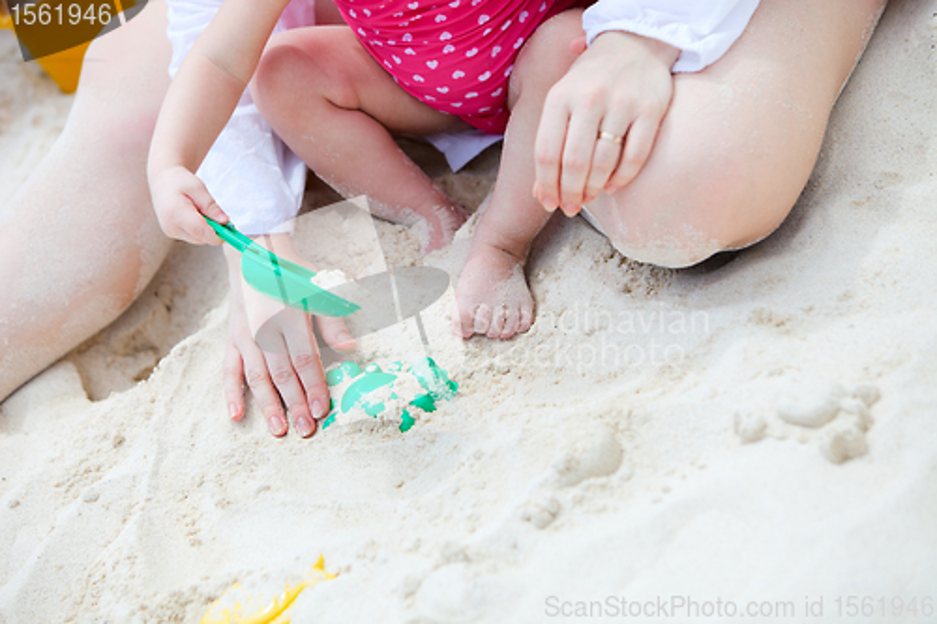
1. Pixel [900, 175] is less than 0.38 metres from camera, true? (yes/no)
no
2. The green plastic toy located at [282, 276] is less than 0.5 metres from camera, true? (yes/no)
no
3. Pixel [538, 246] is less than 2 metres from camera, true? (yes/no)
yes
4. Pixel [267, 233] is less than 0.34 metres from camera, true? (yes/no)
no
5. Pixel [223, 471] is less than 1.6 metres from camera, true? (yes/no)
yes
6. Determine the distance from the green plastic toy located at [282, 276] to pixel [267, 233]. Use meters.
Straight line: 0.161 metres.
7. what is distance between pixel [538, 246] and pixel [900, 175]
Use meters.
It's about 0.277 metres.
